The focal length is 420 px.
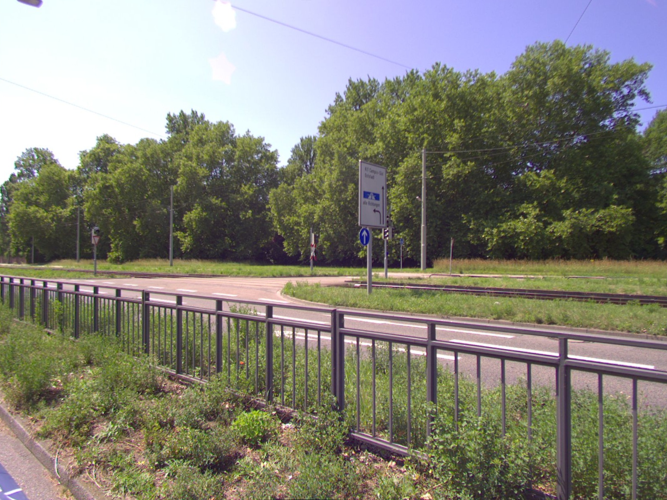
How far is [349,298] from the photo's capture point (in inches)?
536

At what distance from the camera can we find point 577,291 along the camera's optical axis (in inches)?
685

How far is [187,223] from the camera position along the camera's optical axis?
61.2 m

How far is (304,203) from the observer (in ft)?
189

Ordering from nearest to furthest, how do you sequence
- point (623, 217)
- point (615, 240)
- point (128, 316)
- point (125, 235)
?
1. point (128, 316)
2. point (623, 217)
3. point (615, 240)
4. point (125, 235)

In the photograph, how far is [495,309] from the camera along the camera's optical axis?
1056 cm

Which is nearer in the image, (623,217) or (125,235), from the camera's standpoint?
(623,217)

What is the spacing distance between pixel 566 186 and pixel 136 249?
197ft

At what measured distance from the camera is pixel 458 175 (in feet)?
133

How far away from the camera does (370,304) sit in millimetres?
12792

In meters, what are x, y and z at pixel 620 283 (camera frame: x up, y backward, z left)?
(-1.36, -17.87, -11.77)

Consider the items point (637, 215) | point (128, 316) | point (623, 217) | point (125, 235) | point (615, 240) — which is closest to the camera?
point (128, 316)

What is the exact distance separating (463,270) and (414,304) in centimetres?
2408

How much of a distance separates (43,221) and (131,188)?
27.3 metres

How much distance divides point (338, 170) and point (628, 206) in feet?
91.9

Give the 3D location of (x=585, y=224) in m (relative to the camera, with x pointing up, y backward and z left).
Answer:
(2.15, -38.00, -22.05)

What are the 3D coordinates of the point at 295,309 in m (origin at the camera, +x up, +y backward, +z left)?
(-1.81, -12.88, 1.19)

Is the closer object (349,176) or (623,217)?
(623,217)

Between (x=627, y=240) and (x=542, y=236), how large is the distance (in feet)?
23.7

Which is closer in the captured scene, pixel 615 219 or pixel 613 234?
pixel 615 219

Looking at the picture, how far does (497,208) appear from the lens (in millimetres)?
42400

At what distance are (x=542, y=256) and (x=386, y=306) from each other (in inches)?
1290

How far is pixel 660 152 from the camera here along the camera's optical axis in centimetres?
5617
